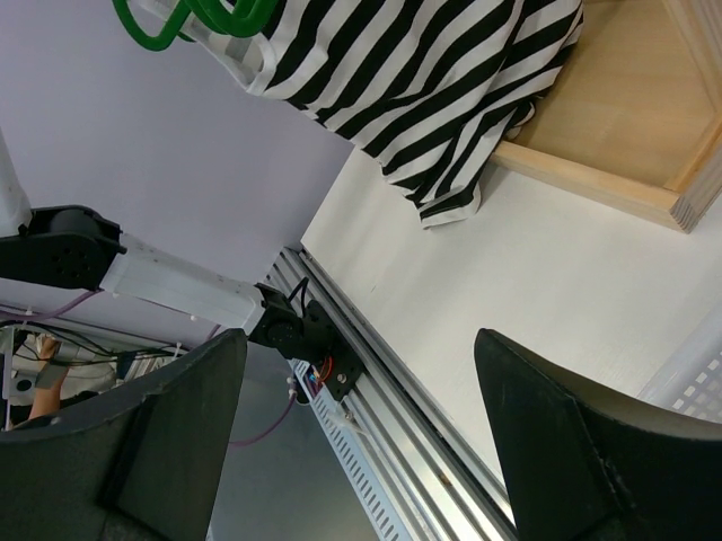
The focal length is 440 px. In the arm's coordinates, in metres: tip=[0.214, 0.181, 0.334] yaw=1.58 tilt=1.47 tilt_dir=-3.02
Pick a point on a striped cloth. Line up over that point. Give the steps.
Striped cloth: at (422, 81)
Spot straight below the gripper: (665, 447)
Error right in the image ≈ -0.074 m
Error up in the image ≈ 0.367 m
Image right, in the arm's axes = (cos(yaw), sin(yaw)) = (cos(1.58), sin(1.58)) = (-0.009, 1.000)
Image up, in the arm's axes = (-sin(yaw), cos(yaw)) = (-1.000, -0.009)
Move = error right · image right + error up · image up = -0.074 · (-0.009, 1.000) + 0.367 · (-1.000, -0.009) = (-0.366, -0.077) m
Target = tip + move = (0.214, 0.181) + (-0.366, -0.077) = (-0.152, 0.104) m
Distance to move = √((-0.366)² + (-0.077)²) = 0.374 m
Lined up before moving (within 0.02 m)? 0.374 ≥ 0.02, so no
